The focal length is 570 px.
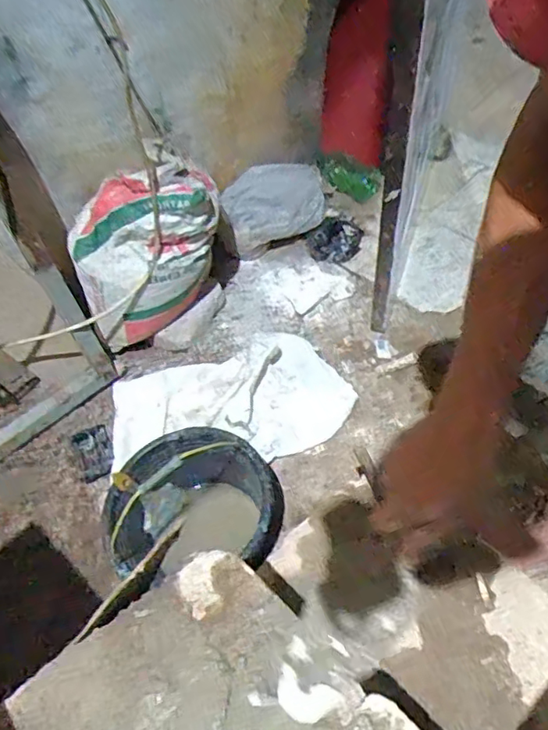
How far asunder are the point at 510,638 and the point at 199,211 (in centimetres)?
87.4

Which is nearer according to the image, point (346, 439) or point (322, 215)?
point (346, 439)

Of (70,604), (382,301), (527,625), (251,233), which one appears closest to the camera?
(527,625)

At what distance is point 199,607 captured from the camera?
55.1cm

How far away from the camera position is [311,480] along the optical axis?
1171 millimetres

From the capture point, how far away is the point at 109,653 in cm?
52.8

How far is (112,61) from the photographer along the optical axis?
1161mm

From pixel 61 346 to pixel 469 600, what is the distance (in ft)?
3.18

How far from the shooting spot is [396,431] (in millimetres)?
1233

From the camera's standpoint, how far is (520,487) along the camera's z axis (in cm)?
111.9

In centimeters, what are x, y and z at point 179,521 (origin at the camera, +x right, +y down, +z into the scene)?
(-18.2, 30.1, 109.5)

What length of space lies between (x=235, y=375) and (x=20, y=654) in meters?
0.68

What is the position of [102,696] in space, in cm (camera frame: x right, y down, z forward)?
(-15.2, 29.5, 50.7)

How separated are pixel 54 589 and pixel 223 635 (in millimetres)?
713

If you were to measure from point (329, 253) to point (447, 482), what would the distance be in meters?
0.68

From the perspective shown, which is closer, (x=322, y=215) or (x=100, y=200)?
(x=100, y=200)

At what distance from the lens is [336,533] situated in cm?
84.1

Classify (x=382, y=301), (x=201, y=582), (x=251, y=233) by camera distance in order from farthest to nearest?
(x=251, y=233) → (x=382, y=301) → (x=201, y=582)

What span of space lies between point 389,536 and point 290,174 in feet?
3.27

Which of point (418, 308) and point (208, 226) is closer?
point (208, 226)

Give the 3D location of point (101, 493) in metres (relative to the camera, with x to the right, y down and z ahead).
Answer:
(-0.360, 0.267, 1.187)

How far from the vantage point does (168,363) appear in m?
1.35

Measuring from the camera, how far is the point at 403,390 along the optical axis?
1.26 m
